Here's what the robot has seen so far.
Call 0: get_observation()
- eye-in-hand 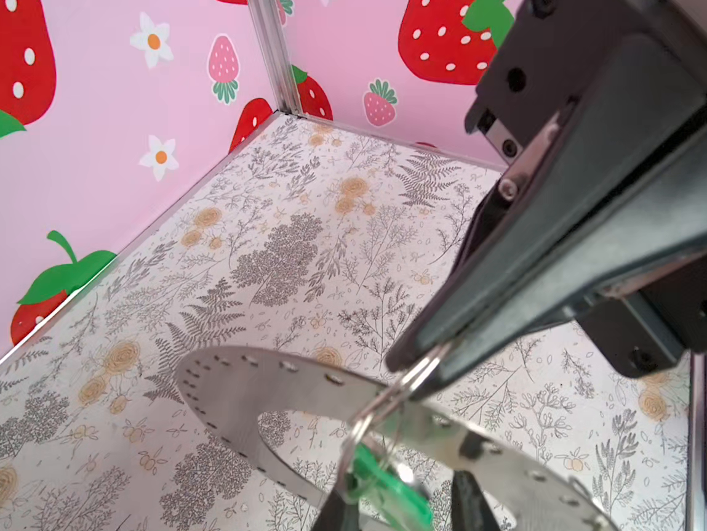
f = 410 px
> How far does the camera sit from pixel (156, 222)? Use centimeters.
67.0 cm
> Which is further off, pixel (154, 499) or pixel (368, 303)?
pixel (368, 303)
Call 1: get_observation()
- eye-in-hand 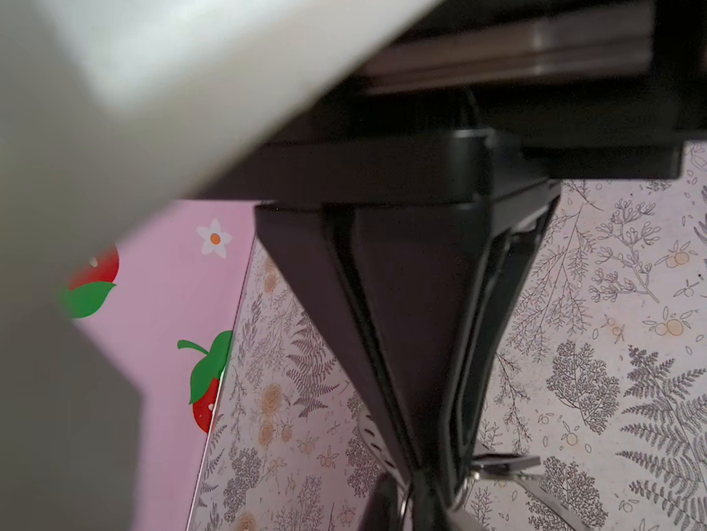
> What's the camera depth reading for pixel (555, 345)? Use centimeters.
36.8 cm
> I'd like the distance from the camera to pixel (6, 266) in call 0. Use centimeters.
54.4 cm
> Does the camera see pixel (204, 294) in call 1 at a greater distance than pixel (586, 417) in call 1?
yes
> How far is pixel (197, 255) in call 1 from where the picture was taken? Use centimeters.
72.3 cm
